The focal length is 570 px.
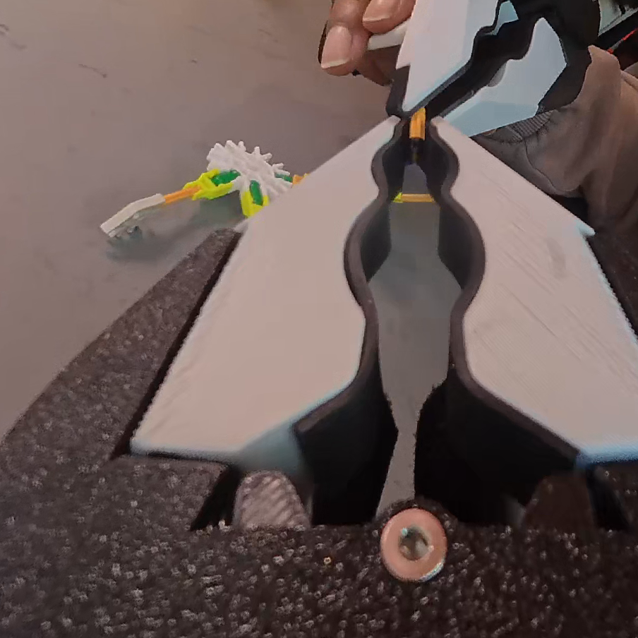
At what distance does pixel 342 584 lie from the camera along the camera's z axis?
0.186 ft

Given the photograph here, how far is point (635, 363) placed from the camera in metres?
0.071

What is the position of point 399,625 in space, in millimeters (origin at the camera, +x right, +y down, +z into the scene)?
(8, 24, 54)

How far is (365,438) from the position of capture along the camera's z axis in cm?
8.0

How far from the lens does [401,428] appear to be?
227 millimetres

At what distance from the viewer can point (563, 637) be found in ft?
0.167

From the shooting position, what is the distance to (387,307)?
26.0 centimetres

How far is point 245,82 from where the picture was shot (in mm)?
305

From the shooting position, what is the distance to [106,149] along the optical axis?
234mm

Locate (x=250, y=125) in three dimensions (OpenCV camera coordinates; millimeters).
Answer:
(-33, -100, 287)

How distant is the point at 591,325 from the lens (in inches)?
3.00
